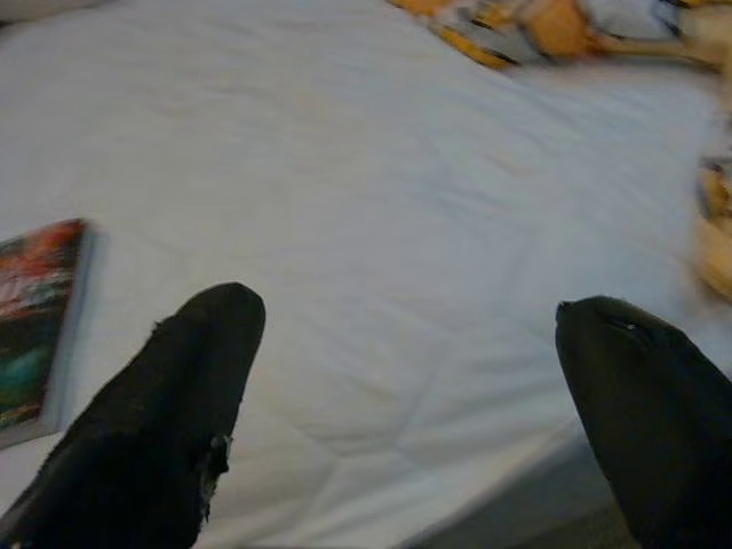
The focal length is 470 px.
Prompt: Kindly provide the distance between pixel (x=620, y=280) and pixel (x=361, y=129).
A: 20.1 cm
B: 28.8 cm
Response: B

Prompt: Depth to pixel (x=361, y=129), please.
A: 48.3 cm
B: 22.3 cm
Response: A

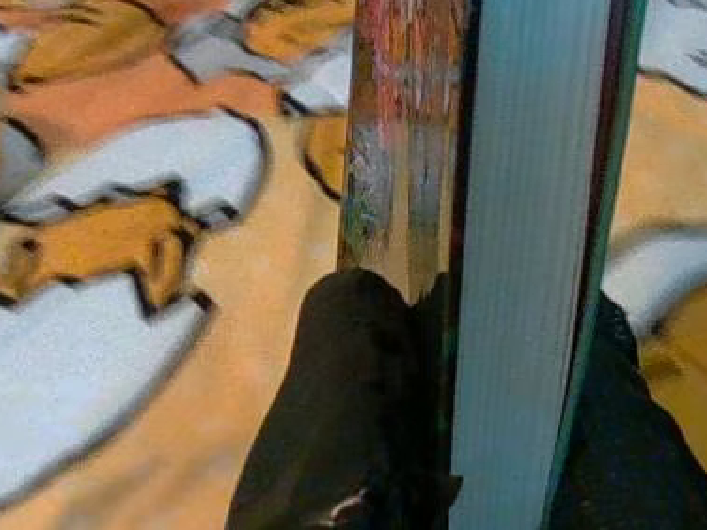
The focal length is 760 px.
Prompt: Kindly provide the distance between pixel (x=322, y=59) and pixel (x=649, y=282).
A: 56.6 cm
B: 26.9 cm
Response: B

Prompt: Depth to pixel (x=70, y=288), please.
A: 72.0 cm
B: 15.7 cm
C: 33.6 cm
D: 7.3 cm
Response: C

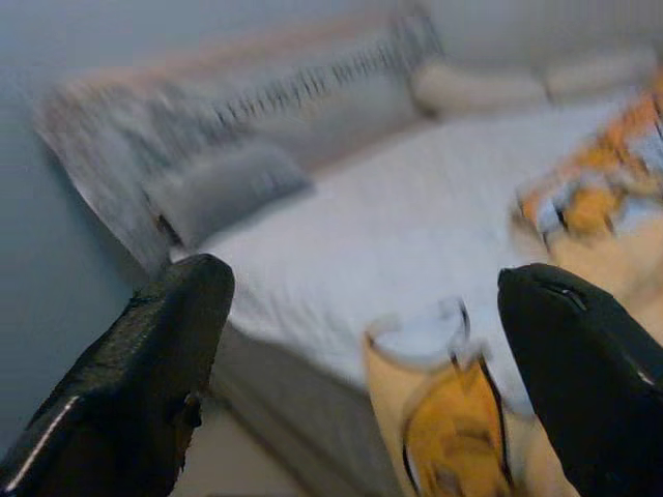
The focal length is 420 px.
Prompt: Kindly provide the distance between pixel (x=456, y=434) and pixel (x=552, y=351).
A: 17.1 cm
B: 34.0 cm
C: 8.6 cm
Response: B

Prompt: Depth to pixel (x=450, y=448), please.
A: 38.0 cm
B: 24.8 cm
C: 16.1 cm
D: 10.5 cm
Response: A

